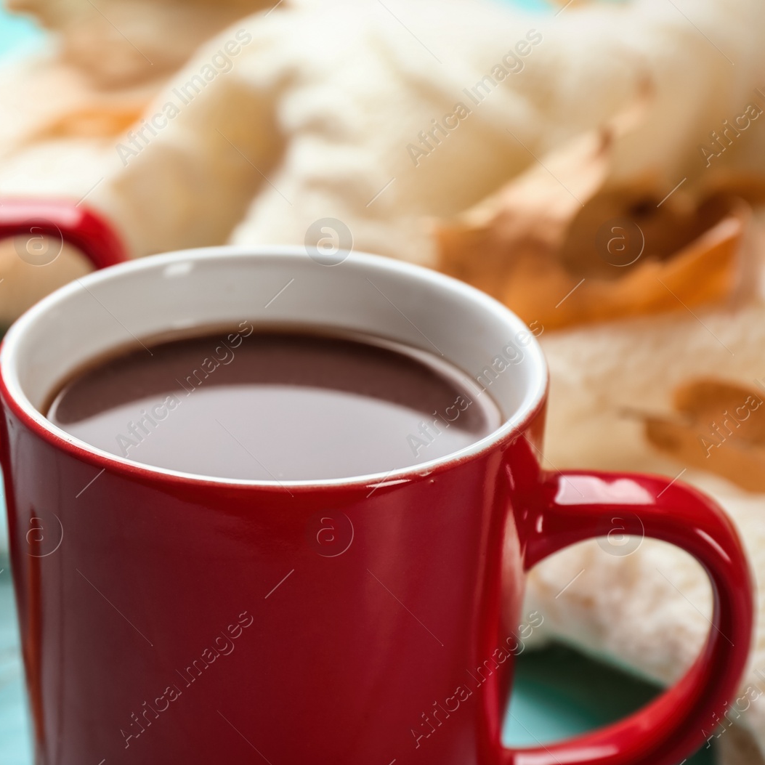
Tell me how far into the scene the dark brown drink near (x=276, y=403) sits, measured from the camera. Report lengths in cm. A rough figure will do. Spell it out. Thirty-two centimetres
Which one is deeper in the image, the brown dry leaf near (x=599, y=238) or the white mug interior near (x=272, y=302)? The brown dry leaf
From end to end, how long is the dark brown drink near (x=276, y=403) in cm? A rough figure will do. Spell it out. Seven centimetres
